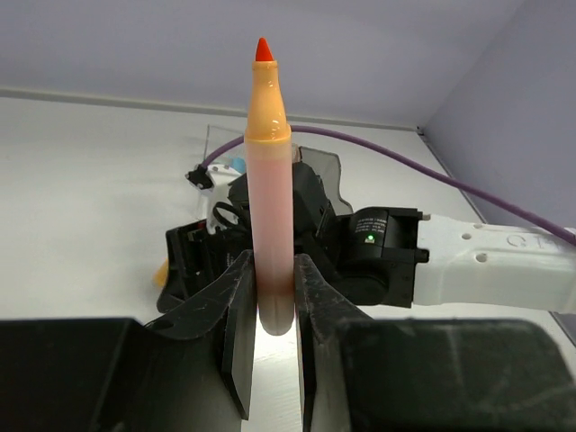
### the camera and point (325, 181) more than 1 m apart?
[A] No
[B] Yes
A

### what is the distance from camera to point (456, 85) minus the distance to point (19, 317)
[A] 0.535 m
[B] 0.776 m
A

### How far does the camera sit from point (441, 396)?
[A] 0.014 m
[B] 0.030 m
B

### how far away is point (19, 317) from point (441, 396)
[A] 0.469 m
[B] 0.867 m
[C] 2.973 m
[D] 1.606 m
A

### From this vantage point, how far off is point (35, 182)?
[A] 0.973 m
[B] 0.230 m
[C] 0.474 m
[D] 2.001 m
C

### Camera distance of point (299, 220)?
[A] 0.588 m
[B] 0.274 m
B

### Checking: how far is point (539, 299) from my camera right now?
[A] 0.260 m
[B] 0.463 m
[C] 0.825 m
A

